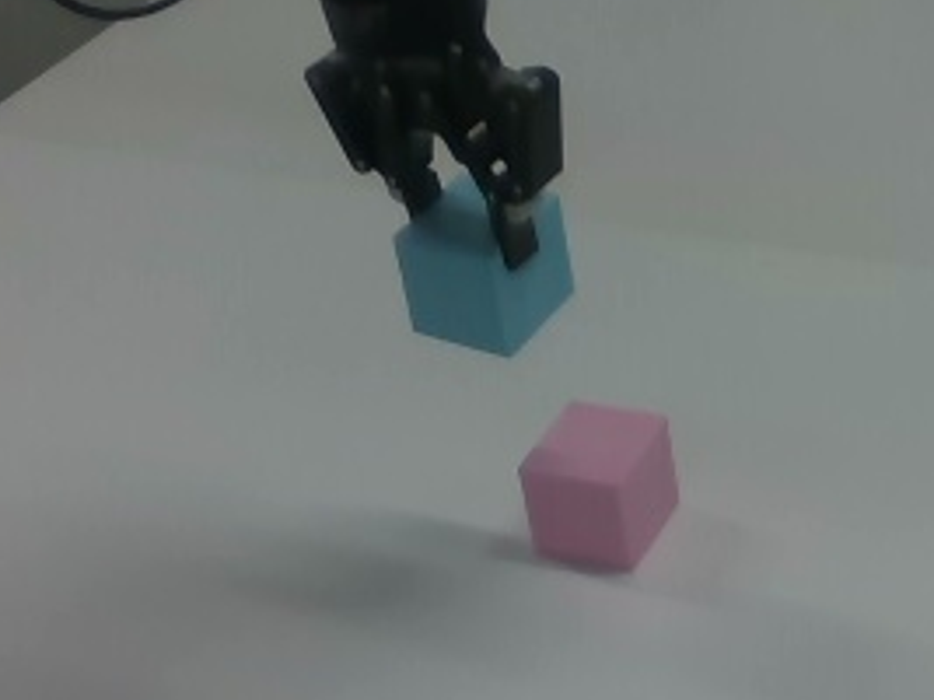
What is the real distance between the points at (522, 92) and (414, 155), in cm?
10.9
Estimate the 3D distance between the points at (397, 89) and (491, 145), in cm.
5.1
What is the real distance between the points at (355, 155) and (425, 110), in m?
0.07
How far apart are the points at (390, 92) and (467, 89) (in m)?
0.04
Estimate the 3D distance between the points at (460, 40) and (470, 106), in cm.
3.4
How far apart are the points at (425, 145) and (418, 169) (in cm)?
1.3
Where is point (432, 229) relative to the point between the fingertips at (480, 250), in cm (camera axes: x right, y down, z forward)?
-2.5, -1.1, 0.7
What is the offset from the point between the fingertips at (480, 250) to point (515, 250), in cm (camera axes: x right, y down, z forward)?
1.9, 0.1, -2.7
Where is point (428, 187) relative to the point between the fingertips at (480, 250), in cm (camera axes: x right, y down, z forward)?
-2.6, -3.1, 0.0
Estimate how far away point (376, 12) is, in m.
0.94
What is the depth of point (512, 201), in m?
1.00
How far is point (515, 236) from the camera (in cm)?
101.8
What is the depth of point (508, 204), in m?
1.01
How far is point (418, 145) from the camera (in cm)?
104.3
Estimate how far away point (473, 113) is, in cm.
98.2
